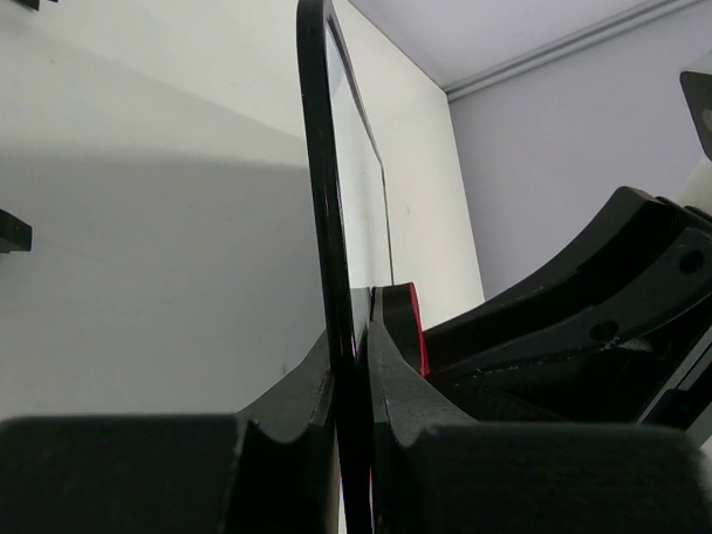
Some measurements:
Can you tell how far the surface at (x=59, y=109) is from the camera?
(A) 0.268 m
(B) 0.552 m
(A) 0.268 m
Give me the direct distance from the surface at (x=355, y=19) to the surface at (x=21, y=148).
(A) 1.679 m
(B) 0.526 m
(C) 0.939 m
(B) 0.526 m
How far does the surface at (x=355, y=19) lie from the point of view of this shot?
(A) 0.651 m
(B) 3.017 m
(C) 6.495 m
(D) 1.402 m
(A) 0.651 m
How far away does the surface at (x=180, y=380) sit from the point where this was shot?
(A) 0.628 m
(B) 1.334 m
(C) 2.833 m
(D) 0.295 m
(D) 0.295 m
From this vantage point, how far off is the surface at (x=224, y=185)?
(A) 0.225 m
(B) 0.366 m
(B) 0.366 m
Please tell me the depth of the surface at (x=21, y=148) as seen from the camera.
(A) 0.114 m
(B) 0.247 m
(B) 0.247 m
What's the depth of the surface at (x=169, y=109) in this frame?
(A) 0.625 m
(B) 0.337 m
(B) 0.337 m
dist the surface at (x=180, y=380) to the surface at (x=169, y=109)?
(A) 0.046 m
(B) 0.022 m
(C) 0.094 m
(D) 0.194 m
(D) 0.194 m
